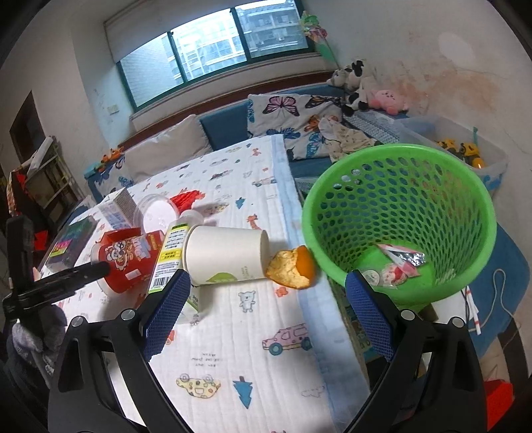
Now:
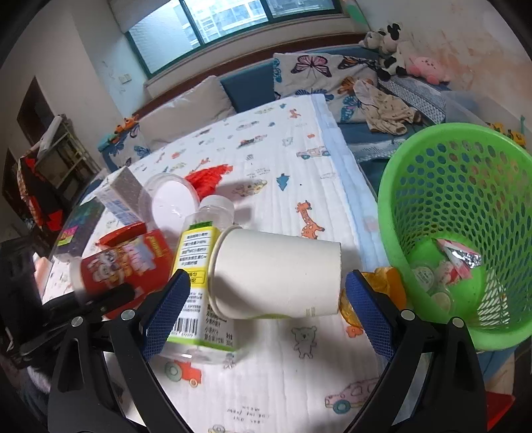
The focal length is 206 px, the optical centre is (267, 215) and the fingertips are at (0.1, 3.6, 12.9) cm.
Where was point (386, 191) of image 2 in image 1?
[309, 201]
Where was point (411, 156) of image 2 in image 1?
[336, 175]
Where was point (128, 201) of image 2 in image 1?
[125, 214]
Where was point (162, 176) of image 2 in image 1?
[152, 196]
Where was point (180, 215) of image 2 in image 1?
[165, 225]
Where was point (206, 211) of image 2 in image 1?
[184, 218]
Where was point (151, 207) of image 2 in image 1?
[142, 220]
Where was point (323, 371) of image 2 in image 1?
[260, 321]
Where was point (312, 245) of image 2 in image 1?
[245, 230]
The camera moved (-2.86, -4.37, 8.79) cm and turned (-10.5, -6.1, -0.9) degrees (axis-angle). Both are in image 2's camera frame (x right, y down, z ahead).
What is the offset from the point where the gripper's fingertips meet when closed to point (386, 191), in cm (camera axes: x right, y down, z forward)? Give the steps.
Match in image 1: (309, 201)
Lens distortion: too large to triangulate
Depth ≈ 17.6 cm
Right of the camera ≈ 11.6 cm
Down from the camera ≈ -2.3 cm
From the fingertips = (right, down, depth) - fingertips = (11.6, -2.3, 17.6) - (0.1, 3.6, 12.9) = (11.5, -5.9, 4.7) cm
Would the fingertips close on that exact spot? no
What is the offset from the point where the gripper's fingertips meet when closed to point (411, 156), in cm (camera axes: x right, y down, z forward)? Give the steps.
Match in image 1: (336, 175)
Lens distortion: too large to triangulate
Depth ≈ 19.2 cm
Right of the camera ≈ 17.0 cm
Down from the camera ≈ -7.0 cm
From the fingertips = (right, down, depth) - fingertips = (17.0, -7.0, 19.2) - (0.1, 3.6, 12.9) = (16.9, -10.6, 6.3) cm
Would the fingertips close on that exact spot? no
